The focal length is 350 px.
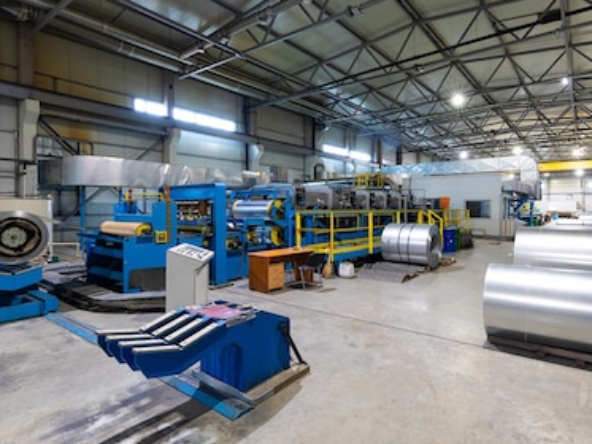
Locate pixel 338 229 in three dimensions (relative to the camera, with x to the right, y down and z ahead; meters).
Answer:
(1.09, 0.16, 8.34)

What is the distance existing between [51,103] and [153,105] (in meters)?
2.90

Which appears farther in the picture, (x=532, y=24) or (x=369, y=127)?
(x=369, y=127)

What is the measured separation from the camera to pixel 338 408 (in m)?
2.68

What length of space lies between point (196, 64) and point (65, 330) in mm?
8762

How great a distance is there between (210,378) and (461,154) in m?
25.5

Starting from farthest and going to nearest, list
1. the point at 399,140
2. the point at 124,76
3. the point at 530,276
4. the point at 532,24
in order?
the point at 399,140, the point at 124,76, the point at 532,24, the point at 530,276

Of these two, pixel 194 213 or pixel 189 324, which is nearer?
pixel 189 324

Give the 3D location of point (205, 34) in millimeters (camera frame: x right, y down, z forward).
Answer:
(-2384, -5151, 9698)

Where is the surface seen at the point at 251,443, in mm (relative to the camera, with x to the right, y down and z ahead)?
(-262, 1418, 2348)

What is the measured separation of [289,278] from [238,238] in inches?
54.4

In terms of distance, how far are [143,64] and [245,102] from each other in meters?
4.01

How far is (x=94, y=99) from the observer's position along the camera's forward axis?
428 inches

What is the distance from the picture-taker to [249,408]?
2696 millimetres

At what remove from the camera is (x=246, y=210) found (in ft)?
27.0

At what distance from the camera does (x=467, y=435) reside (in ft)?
7.54

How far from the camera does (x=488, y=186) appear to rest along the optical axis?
14559mm

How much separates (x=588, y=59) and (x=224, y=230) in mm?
11947

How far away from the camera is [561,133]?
19082mm

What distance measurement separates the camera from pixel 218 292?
663 cm

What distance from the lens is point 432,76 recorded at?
40.8 feet

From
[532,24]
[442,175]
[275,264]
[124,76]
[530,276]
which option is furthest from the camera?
[442,175]
